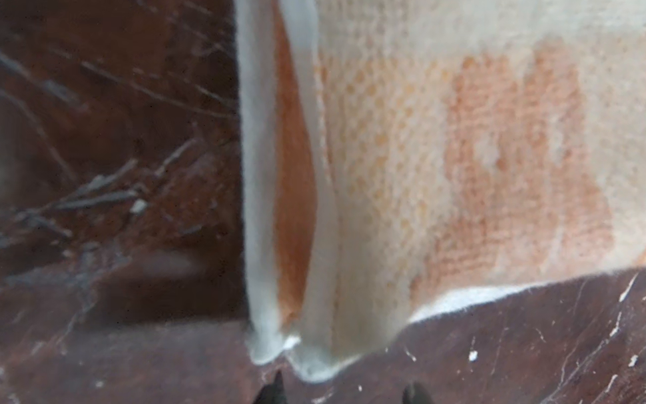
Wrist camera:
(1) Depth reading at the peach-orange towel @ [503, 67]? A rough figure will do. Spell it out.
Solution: seventy-seven millimetres
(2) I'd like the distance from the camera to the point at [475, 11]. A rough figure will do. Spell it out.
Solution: seventy-one millimetres
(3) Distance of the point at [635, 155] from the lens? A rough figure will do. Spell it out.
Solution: ninety millimetres
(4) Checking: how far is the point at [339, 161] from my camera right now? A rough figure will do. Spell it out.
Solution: seventy-four millimetres
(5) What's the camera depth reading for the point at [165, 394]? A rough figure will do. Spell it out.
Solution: one hundred sixteen millimetres
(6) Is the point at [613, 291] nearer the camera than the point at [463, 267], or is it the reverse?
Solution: the point at [463, 267]
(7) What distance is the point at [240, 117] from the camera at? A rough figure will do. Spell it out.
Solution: eighty-four millimetres
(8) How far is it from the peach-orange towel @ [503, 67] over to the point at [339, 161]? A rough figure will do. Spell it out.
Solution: thirty-three millimetres
